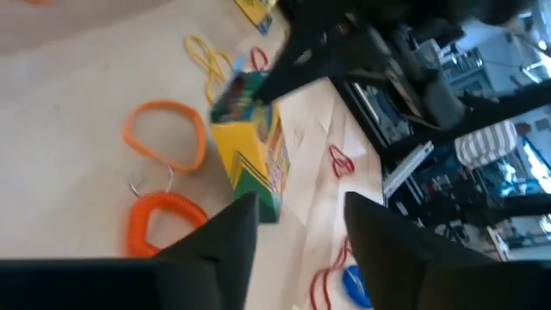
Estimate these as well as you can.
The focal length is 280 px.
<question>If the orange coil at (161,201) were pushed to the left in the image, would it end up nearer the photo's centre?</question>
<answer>no</answer>
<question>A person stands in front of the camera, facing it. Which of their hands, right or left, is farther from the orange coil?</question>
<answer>left</answer>
